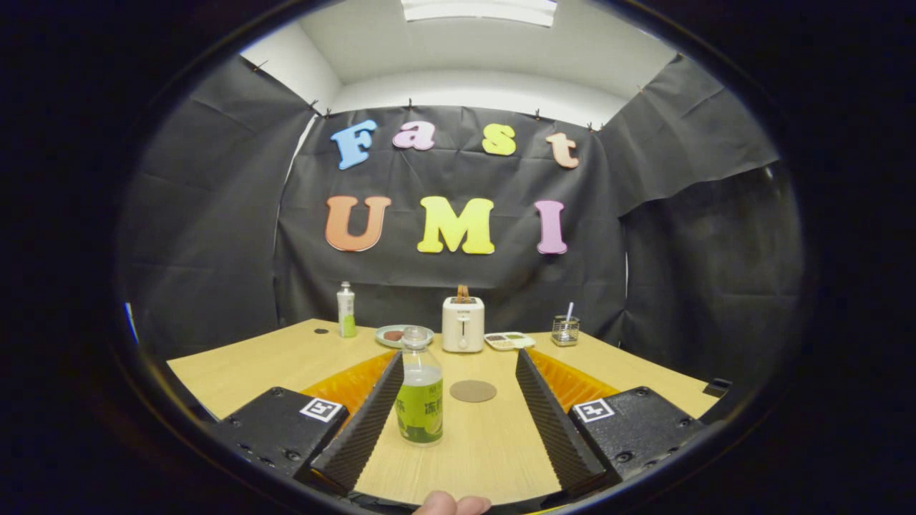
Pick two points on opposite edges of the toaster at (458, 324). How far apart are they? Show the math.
Physical size ≈ 11.6 cm
Opposite edges: (442, 324), (483, 324)
Size in the image = 483 - 442 = 41 px
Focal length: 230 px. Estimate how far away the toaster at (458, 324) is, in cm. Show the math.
Distance = focal length * physical size / size in the image = 230 * 11.6 / 41 = 65.1 cm
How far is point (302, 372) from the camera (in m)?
0.342
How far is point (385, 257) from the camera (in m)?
0.930
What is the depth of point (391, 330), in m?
0.750
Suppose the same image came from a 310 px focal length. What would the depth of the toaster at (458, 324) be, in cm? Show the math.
Distance = focal length * physical size / size in the image = 310 * 11.6 / 41 = 87.7 cm
